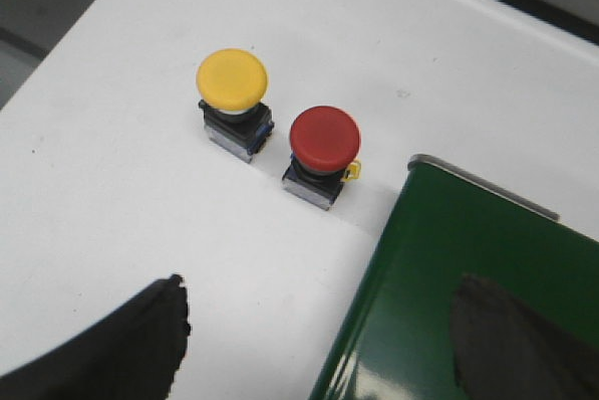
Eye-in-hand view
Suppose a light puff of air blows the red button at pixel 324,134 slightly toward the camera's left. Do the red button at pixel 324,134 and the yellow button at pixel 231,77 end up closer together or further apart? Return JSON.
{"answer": "closer together"}
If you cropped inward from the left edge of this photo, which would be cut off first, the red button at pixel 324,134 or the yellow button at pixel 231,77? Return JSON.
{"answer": "the yellow button"}
